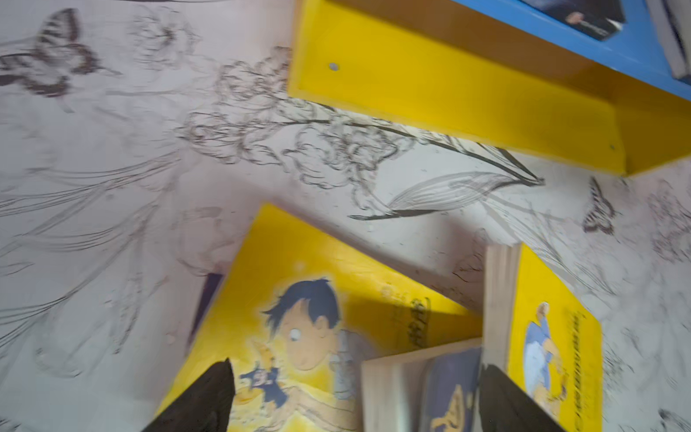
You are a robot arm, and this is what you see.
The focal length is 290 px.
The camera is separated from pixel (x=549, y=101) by 16 in.
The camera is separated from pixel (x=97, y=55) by 10 in.
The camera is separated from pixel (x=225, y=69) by 11 in.
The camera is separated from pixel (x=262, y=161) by 10 in.
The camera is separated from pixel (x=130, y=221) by 9 in.
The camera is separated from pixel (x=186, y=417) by 3 in.
